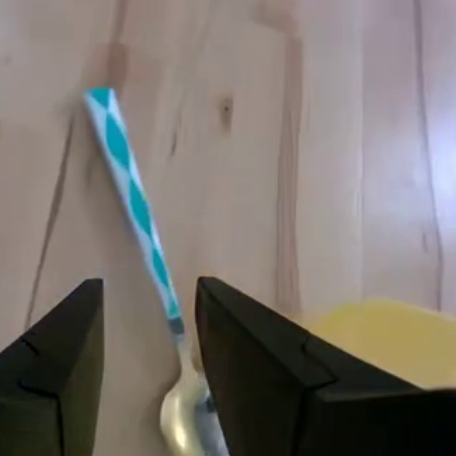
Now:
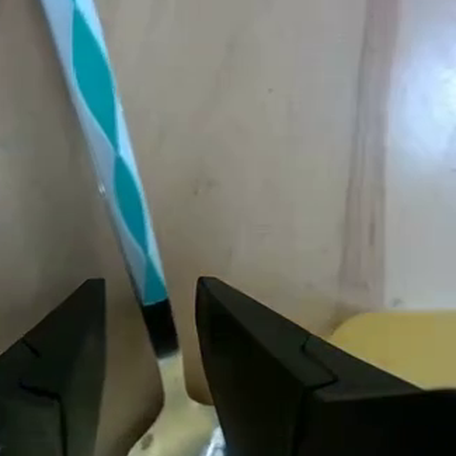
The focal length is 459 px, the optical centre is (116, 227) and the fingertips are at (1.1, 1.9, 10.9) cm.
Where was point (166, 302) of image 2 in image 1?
[179, 313]
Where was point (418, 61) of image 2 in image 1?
[311, 163]
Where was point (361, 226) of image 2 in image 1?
[285, 274]
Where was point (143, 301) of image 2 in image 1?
[168, 316]
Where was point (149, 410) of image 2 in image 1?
[171, 378]
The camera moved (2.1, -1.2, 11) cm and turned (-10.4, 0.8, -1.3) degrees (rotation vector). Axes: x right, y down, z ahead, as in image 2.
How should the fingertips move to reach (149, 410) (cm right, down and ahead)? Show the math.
In image 1: (171, 378)
Lens distortion: small
Corrected for the turn = (171, 378) rotated by (10.4, -0.8, 1.3) degrees = (160, 291)
Parallax in y = 291 - 410 = -119 px
Pixels from centre = 291 - 227 = 64 px
Depth = (focal length · move down - pixels from centre · move ahead) / parallax = (459 · (-1.2) - 64 · 11) / (-119) = (-550.8 - 704) / (-119) = -1254.8 / (-119) = 10.5 cm
Right of the camera = (x - centre x) · depth / focal length = (149 - 116) · 10.5 / 459 = 0.8 cm
Down from the camera = (y - centre y) · depth / focal length = (410 - 227) · 10.5 / 459 = 4.2 cm
From the fingertips = (right, down, depth) - fingertips = (0.8, 4.2, 10.5) - (1.1, 1.9, 10.9) = (-0.3, 2.3, -0.4) cm
If I closed now, would that point be between the fingertips? no
